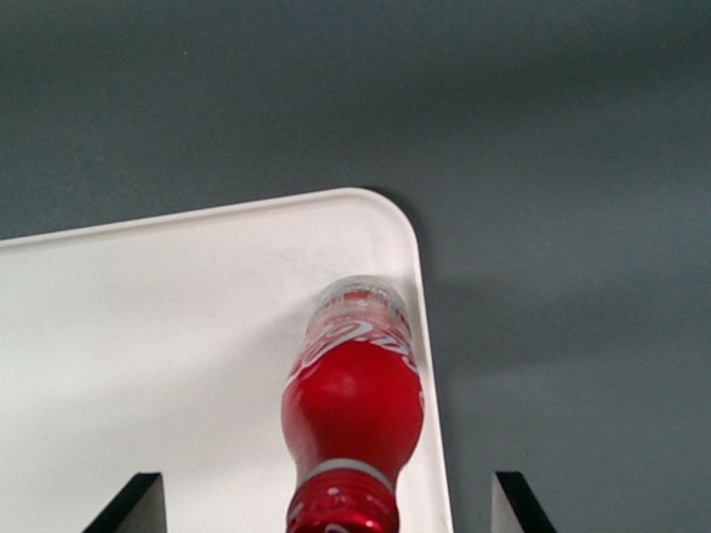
[request] Find the distance between the coke bottle at pixel (351, 408) and the camera.
[reply] 172 millimetres
[request] In this picture, how far from the camera is the tray at pixel (106, 351)?
[reply] 303 millimetres
[request] How far back from the lens is the point at (68, 406)?
[reply] 309 millimetres
